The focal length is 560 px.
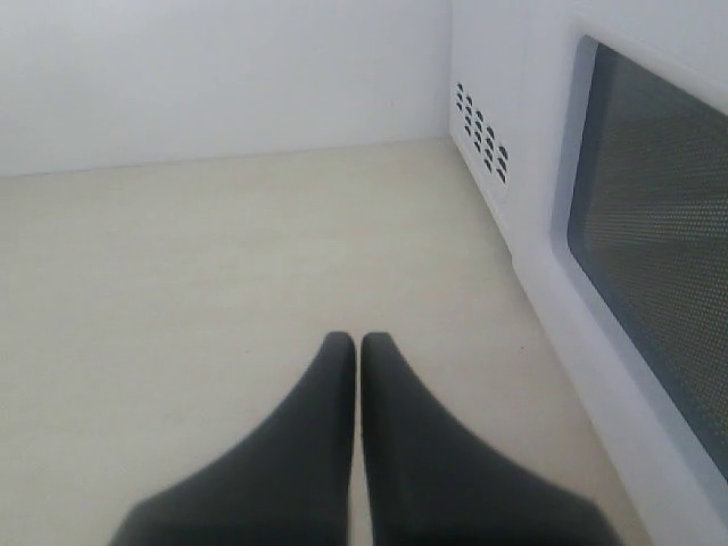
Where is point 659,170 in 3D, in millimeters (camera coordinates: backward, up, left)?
(-240, 33, -126)

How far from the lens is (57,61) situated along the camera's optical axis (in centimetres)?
58.4

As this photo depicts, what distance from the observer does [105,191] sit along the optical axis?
61.7 centimetres

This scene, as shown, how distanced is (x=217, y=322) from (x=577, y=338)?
9.91 inches

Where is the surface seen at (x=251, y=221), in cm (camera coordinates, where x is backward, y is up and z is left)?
(-54.1, 2.6, 10.6)

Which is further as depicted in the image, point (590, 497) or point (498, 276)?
point (498, 276)

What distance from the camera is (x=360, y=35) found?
591 millimetres

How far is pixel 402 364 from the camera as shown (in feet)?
0.323

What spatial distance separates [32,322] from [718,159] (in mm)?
455

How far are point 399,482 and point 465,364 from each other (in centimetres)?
31.7

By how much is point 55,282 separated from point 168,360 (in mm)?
161

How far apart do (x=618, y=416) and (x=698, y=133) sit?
0.465 ft

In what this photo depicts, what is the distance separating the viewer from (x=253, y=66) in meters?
0.601

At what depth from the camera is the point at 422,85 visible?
62.7cm

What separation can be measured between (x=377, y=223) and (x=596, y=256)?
24.4 cm

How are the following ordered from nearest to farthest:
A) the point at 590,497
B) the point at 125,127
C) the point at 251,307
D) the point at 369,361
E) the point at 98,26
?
1. the point at 369,361
2. the point at 590,497
3. the point at 251,307
4. the point at 98,26
5. the point at 125,127

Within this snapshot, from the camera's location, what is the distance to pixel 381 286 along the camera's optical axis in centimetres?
44.3

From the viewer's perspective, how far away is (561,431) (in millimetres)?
320

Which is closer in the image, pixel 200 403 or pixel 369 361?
pixel 369 361

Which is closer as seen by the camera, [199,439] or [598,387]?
[598,387]

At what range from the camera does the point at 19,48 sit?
1.883ft

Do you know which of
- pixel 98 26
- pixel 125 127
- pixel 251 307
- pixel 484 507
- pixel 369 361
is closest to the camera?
pixel 484 507

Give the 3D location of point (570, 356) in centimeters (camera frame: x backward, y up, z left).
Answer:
(-33.9, -6.6, -12.5)
